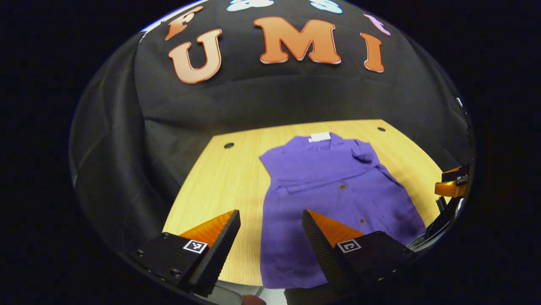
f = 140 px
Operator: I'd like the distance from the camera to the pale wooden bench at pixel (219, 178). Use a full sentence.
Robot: Looking through the camera, the pale wooden bench at pixel (219, 178) is about 0.479 m away.
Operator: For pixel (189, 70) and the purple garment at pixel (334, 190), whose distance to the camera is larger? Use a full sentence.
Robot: Between the purple garment at pixel (334, 190) and pixel (189, 70), the one that lies farther from the camera is pixel (189, 70).
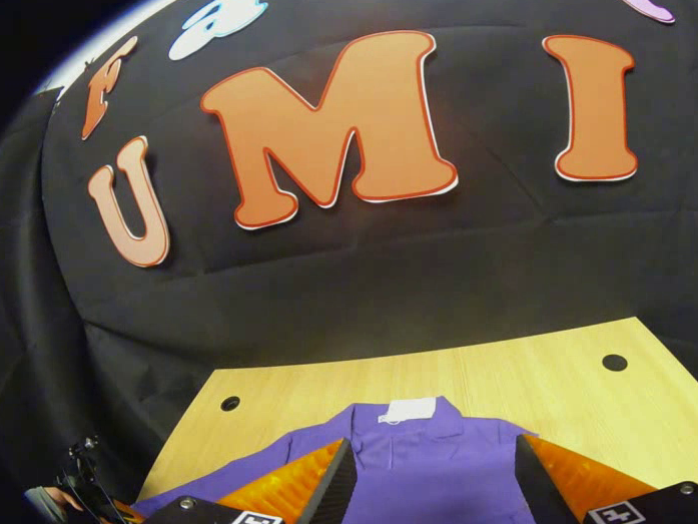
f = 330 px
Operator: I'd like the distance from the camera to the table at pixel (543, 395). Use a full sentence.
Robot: Looking through the camera, the table at pixel (543, 395) is about 0.427 m away.
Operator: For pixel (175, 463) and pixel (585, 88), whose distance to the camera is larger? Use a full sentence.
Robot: Between pixel (585, 88) and pixel (175, 463), the one that lies farther from the camera is pixel (175, 463).
